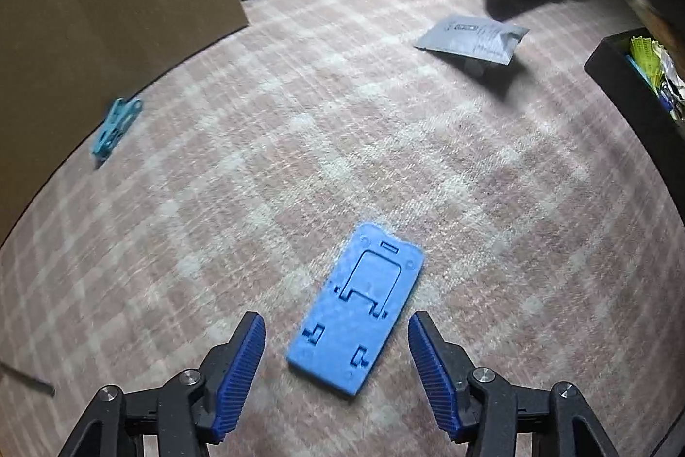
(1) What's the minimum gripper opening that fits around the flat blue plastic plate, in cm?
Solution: 3.7 centimetres
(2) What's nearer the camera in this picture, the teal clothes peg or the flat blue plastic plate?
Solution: The flat blue plastic plate
